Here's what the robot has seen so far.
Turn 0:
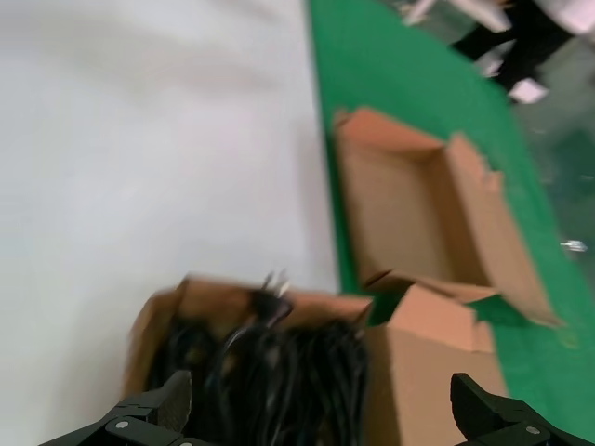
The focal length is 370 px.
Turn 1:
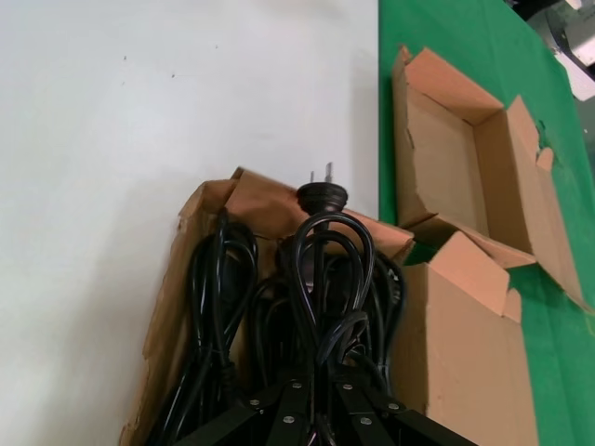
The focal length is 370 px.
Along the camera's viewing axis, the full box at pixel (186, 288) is 25 cm out.
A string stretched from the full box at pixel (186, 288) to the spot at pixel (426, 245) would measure 28 cm.
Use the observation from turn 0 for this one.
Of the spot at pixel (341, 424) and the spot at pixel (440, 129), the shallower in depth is the spot at pixel (341, 424).
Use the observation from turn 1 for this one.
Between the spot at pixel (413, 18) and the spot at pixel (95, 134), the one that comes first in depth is the spot at pixel (95, 134).
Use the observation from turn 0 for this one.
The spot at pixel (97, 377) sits 25 cm from the camera.
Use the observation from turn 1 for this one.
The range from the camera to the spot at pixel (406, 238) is 33 cm.
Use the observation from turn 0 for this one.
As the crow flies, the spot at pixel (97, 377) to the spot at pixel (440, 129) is 68 cm.
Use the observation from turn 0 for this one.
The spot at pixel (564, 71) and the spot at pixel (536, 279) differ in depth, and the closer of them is the spot at pixel (536, 279).
